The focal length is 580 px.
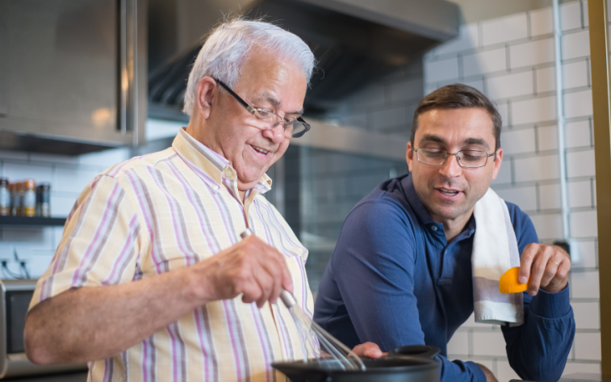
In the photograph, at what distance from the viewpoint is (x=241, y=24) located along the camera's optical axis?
3.38ft

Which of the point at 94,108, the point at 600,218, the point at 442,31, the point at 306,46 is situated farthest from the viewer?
the point at 442,31

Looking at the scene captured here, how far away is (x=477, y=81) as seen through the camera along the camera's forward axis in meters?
2.55

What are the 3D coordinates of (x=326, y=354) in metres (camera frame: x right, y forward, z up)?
(0.04, 1.08, -0.30)

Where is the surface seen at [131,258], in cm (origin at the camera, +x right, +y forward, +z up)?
(-23, 78, -9)

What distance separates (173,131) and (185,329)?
78.1 inches

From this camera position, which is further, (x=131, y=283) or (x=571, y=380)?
(x=571, y=380)

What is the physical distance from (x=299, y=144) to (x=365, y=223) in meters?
1.03

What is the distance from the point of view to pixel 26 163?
2227mm

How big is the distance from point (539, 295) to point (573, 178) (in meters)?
1.11

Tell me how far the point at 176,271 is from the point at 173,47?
178 centimetres

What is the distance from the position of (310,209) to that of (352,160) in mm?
317

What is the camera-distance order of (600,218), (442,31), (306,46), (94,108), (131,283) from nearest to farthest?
(131,283)
(306,46)
(600,218)
(94,108)
(442,31)

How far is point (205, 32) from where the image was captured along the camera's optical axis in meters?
2.16

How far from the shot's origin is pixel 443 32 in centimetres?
257

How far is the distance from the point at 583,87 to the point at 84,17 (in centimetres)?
188

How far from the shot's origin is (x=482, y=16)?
257cm

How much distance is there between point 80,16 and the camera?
2099 millimetres

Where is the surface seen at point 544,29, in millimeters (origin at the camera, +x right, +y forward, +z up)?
(971, 2371, 656)

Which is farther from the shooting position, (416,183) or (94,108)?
(94,108)

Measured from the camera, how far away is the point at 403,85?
2.81 meters

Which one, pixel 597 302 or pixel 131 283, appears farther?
pixel 597 302

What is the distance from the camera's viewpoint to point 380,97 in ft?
9.48
